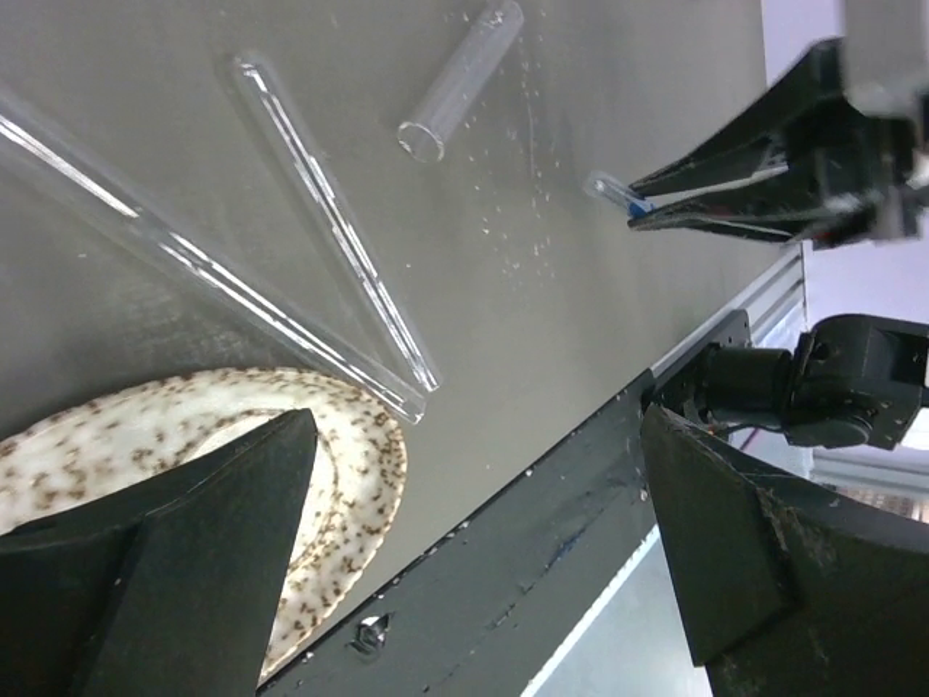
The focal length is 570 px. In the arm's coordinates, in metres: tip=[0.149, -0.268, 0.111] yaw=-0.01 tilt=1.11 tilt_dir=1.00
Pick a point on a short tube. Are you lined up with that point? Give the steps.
Short tube: pixel (424, 134)
Going straight down, the gripper lands at: (304, 400)
Gap right in the picture: about 0.064 m
Gap up in the picture: about 0.117 m
Picture right, in the arm's axes = (cos(yaw), sin(yaw)) = (cos(-0.01), sin(-0.01)) = (1.000, -0.010)
Picture up, in the arm's axes = (-sin(yaw), cos(yaw)) = (0.010, 1.000)
Move = gap right * picture right + gap up * picture up = 0.064 * (1.000, -0.010) + 0.117 * (0.010, 1.000) = (0.065, 0.116) m
Target = tip + move = (0.149, -0.268) + (0.065, 0.116) = (0.214, -0.152) m
Distance to move = sqrt(0.065^2 + 0.116^2) = 0.133 m
Lined up (within 0.02 m)? 0.133 >= 0.02, so no
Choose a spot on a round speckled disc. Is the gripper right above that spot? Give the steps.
Round speckled disc: pixel (89, 450)
Going straight down, the gripper lands at: (304, 400)
Gap right in the picture: about -0.068 m
Gap up in the picture: about -0.010 m
Picture right, in the arm's axes = (cos(yaw), sin(yaw)) = (cos(-0.01), sin(-0.01)) = (1.000, -0.010)
Picture up, in the arm's axes = (-sin(yaw), cos(yaw)) = (0.010, 1.000)
Move = gap right * picture right + gap up * picture up = -0.068 * (1.000, -0.010) + (-0.010) * (0.010, 1.000) = (-0.068, -0.009) m
Target = tip + move = (0.149, -0.268) + (-0.068, -0.009) = (0.081, -0.277) m
Distance to move = sqrt((-0.068)^2 + (-0.009)^2) = 0.069 m
Lined up (within 0.02 m)? 0.069 >= 0.02, so no
